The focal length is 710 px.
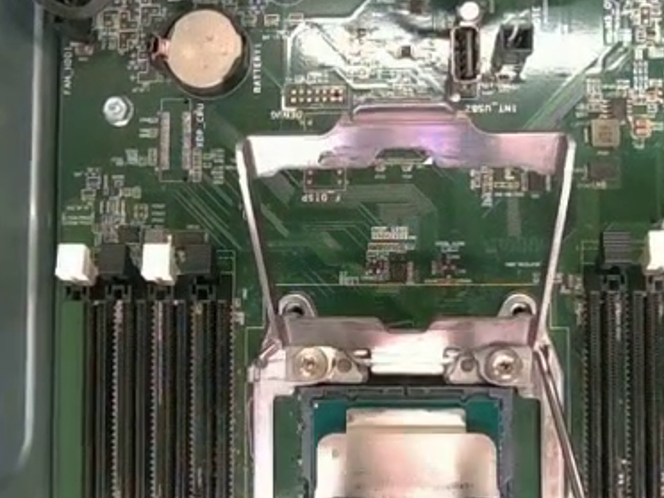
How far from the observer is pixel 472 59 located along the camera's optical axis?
0.547 feet

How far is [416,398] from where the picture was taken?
16.8 centimetres

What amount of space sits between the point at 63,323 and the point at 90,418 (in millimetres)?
25

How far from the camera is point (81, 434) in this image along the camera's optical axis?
0.593 ft

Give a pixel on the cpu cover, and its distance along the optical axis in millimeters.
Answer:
[411,143], 175 millimeters

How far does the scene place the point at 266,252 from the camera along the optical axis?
0.585ft

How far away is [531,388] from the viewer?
0.168m

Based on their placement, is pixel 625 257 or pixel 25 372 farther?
pixel 25 372

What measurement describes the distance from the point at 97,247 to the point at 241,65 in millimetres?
59

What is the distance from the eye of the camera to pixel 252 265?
7.05 inches

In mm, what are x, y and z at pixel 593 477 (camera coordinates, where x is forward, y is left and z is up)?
(166, -63, -55)

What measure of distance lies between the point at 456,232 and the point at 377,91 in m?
0.041

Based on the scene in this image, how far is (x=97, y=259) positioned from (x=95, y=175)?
0.029 m

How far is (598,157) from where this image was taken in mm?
172

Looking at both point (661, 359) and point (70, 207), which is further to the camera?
point (70, 207)

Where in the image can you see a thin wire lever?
(568, 441)

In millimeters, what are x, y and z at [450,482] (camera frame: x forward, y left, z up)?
(154, -26, -52)

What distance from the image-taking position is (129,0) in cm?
18.8
